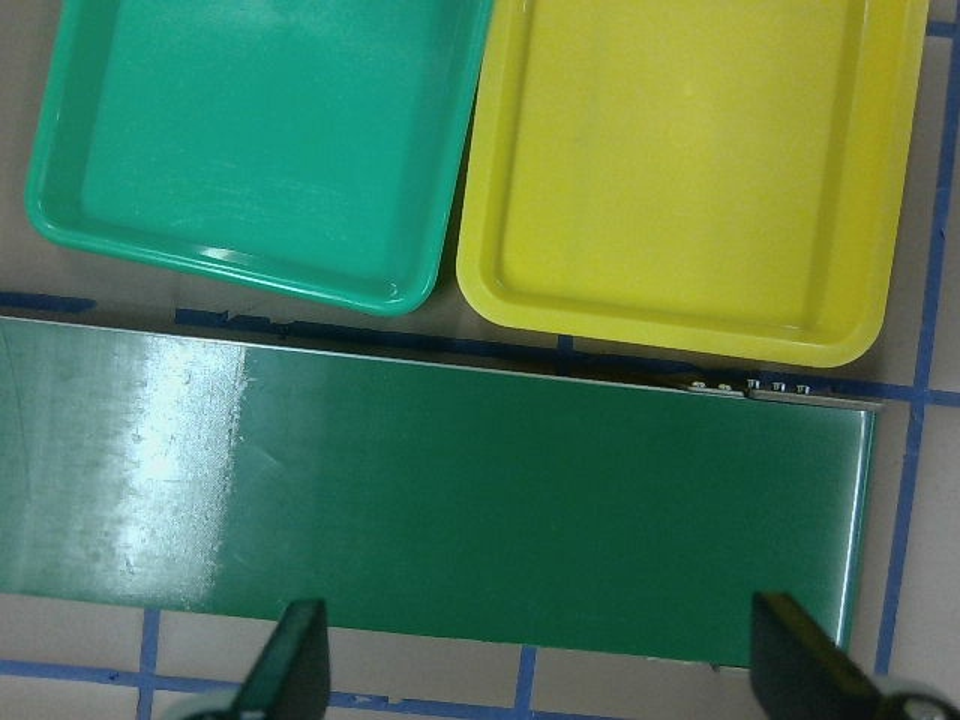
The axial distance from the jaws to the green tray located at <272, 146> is 0.293 metres.
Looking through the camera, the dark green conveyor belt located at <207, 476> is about 0.377 metres away.
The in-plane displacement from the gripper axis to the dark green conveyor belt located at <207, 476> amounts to 0.161 metres to the left and 0.029 metres down.
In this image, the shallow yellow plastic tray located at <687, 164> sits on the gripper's right.
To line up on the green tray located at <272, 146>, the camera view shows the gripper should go up.
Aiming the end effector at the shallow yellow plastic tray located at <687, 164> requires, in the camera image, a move up.
